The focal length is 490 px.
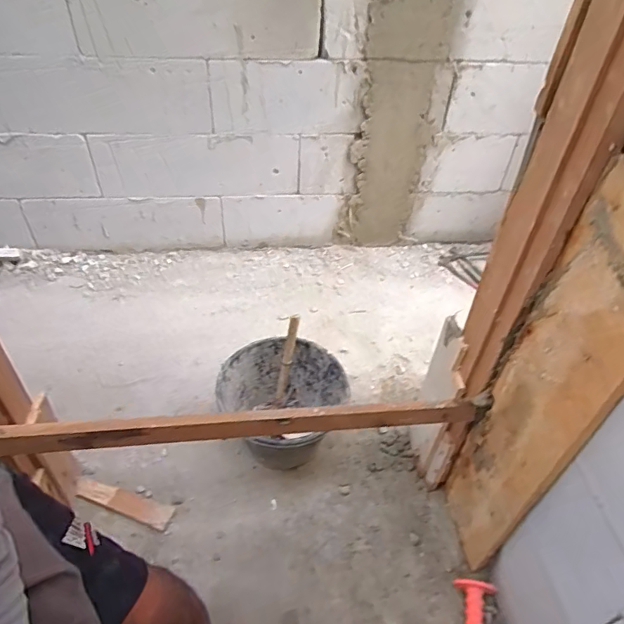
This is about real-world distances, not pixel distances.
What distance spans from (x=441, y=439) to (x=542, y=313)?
0.40m

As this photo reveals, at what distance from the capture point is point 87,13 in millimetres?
1180

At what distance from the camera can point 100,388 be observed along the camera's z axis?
1244mm

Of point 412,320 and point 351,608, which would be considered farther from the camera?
point 412,320

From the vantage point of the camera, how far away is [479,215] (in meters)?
1.68

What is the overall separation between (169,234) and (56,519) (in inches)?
48.76

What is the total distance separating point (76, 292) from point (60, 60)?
2.107 feet

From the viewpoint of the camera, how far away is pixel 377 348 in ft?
4.66

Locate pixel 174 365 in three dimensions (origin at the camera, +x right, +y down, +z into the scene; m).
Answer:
(-0.368, 0.144, 1.308)

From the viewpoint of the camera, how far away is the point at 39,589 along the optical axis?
1.422 ft

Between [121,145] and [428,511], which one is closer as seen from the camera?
[428,511]

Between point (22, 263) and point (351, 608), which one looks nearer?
point (351, 608)

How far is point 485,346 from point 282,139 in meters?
0.92

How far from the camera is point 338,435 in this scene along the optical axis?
1.19 meters

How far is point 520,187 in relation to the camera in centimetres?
69.1

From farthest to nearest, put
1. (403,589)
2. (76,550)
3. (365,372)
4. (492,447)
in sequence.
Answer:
(365,372)
(403,589)
(492,447)
(76,550)

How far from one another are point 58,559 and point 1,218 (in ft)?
4.38

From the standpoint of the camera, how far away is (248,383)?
1.19 meters

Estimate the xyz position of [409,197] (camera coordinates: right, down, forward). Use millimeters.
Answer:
(323, -381, 1619)

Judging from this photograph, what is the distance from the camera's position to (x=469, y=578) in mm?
955

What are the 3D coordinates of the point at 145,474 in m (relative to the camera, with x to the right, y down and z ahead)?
(-0.371, 0.363, 1.090)

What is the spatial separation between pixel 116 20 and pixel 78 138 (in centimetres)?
33.1

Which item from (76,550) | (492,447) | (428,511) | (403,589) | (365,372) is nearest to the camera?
(76,550)
